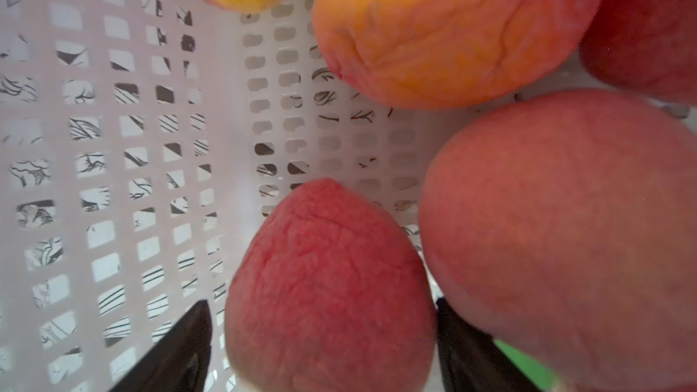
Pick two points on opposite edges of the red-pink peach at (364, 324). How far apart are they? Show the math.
Real size ~ 6.1 cm
Edge pixels: (242, 260), (432, 360)
Size in pixels = sqrt((432 - 242)**2 + (360 - 260)**2) = 215 px
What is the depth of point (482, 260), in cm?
6.6
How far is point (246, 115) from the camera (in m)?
0.14
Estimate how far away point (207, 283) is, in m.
0.13
